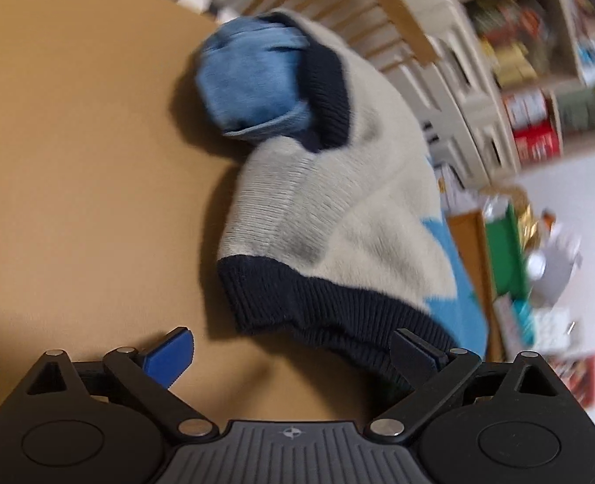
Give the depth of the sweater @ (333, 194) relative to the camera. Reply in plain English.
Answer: The camera is separated from the sweater @ (333, 194) by 7.6 inches.
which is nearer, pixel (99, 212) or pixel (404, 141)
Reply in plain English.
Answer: Weighing pixel (99, 212) against pixel (404, 141) for camera distance, the nearer is pixel (99, 212).
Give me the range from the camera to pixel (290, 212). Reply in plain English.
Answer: The camera is separated from pixel (290, 212) by 7.3 inches.
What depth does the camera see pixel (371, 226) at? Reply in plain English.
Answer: The camera is separated from pixel (371, 226) by 9.6 inches.
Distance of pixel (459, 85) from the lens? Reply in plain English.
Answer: The distance between the lens and pixel (459, 85) is 34.6 inches.
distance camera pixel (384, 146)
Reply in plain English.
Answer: Relative to the camera, pixel (384, 146) sits at a depth of 8.7 inches.
